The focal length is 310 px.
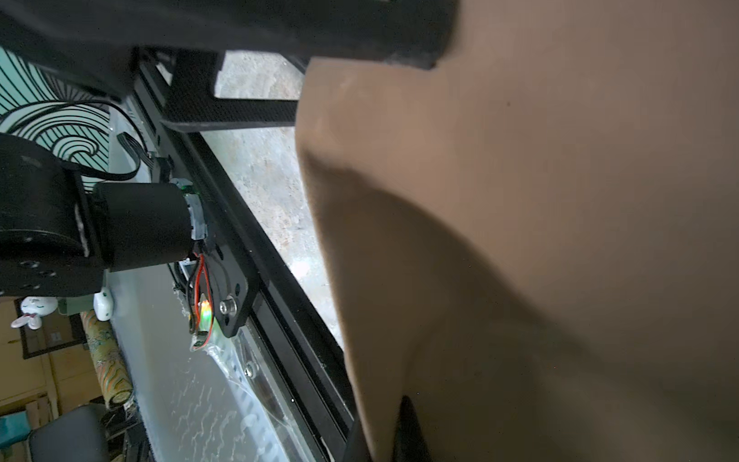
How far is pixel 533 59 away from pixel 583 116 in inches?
0.60

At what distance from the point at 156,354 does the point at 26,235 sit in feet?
0.986

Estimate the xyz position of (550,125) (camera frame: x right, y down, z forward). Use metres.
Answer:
(0.039, -0.021, 0.065)

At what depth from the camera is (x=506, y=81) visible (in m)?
0.067

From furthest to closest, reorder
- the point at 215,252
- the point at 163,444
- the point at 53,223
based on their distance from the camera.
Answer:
the point at 163,444
the point at 215,252
the point at 53,223

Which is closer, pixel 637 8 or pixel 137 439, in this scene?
pixel 637 8

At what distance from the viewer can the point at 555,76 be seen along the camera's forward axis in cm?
6.3

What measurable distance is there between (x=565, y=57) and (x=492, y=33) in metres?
0.016

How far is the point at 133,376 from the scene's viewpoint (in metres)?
0.524

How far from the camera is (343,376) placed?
0.188 meters

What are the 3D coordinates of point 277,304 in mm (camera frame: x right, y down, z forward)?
(-64, 48, 213)

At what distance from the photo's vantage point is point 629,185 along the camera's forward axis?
0.201 feet

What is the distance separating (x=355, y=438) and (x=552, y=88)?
8.8 cm

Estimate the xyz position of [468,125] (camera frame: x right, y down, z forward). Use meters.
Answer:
(0.024, -0.023, 0.073)

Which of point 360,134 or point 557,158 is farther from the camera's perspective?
point 360,134

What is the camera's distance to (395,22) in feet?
0.209

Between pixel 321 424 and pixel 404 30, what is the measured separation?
20.7 centimetres

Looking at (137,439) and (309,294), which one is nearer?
(309,294)

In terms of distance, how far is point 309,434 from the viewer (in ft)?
0.675

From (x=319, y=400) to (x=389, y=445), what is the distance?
136mm

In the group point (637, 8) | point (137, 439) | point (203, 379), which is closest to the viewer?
point (637, 8)

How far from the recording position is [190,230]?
9.86 inches

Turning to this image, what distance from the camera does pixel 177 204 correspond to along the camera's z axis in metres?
0.248
